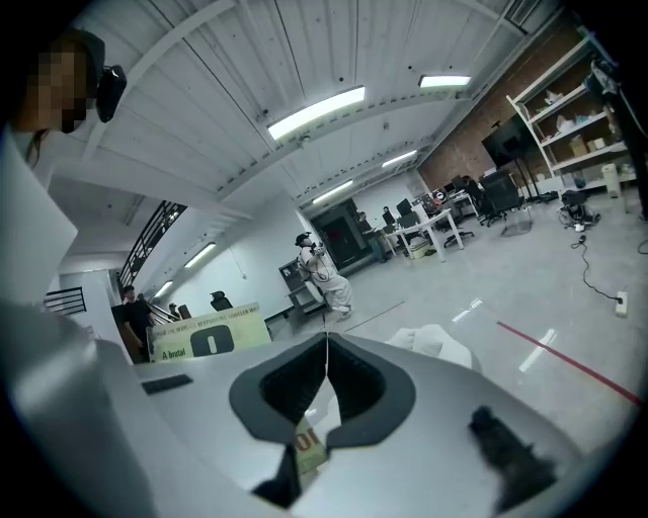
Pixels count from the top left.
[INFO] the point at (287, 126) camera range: 4.5 feet
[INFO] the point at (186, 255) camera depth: 10.9 feet
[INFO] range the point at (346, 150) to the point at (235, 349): 12.7 feet
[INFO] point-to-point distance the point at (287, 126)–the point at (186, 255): 13.5 feet
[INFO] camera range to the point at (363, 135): 8.8 feet
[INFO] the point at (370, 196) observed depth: 15.6 feet
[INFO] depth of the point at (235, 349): 0.6 feet
